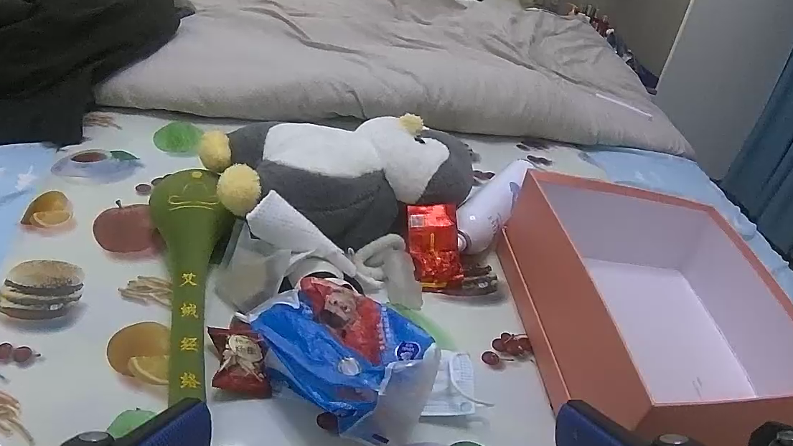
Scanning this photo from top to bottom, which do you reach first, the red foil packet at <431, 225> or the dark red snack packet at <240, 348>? The red foil packet
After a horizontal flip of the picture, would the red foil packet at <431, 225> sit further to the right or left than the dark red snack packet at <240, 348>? Left
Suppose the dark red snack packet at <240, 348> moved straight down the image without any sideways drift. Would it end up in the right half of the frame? No
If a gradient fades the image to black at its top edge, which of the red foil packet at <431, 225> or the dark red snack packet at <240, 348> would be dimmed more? The red foil packet
